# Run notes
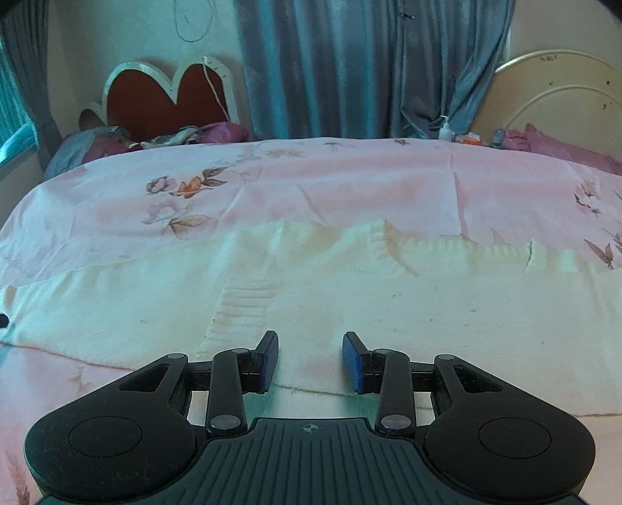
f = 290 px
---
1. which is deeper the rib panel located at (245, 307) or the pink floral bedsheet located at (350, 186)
It would be the pink floral bedsheet.
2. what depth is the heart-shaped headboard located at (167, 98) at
Somewhere near 1.37 m.
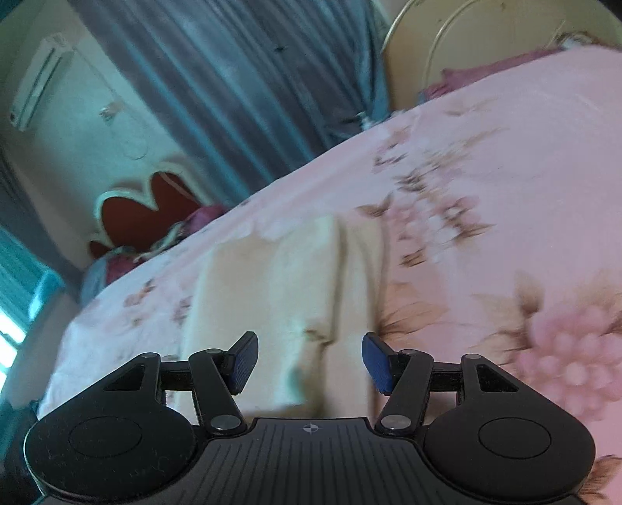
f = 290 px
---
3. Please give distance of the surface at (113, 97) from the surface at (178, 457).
I get 2.12 m.
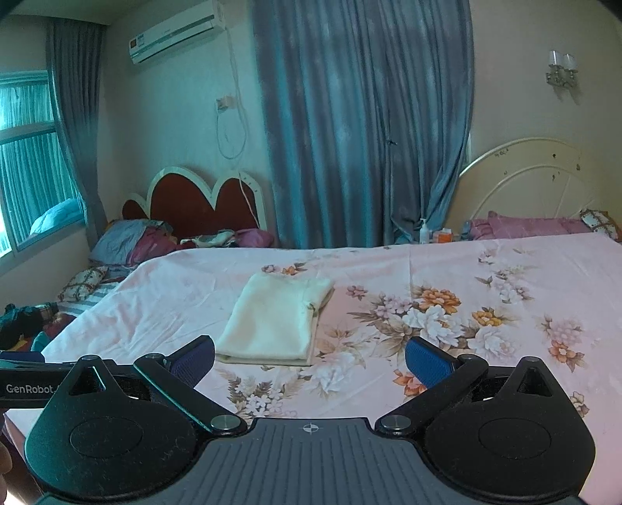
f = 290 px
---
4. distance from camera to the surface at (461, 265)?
Estimated at 0.72 m.
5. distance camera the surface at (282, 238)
Maybe 2.06 m.
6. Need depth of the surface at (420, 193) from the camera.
1.77 m from the camera.
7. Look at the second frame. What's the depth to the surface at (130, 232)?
Somewhere near 1.94 m.
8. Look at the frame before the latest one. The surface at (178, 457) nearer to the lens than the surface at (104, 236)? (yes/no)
yes
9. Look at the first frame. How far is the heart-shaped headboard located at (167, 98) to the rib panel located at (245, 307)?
The distance is about 1.77 m.
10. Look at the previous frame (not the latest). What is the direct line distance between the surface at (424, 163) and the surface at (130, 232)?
2.23 m or so.
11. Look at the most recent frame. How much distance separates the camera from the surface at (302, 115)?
About 1.68 m.
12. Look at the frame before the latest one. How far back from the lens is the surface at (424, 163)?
Its depth is about 0.33 m.
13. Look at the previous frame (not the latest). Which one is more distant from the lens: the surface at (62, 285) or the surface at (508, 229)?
The surface at (62, 285), it's more distant.
